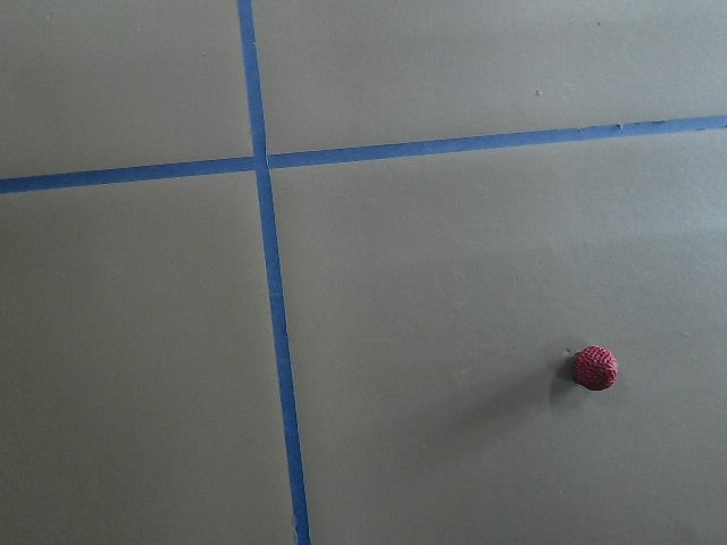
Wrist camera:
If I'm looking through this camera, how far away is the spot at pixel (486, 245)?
38.0 cm
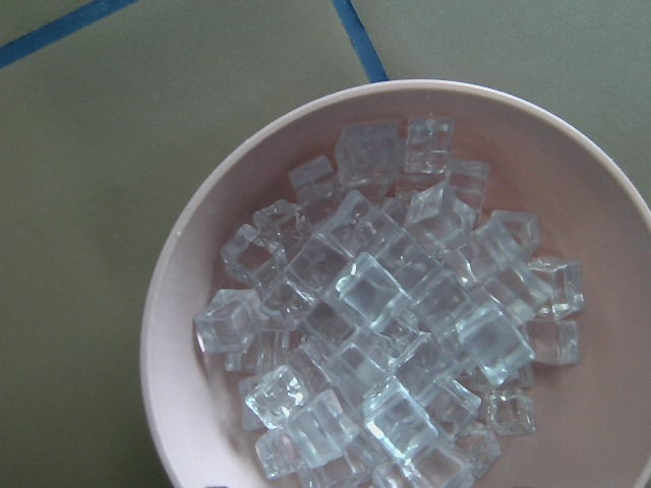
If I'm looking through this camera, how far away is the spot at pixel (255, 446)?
22.2 cm
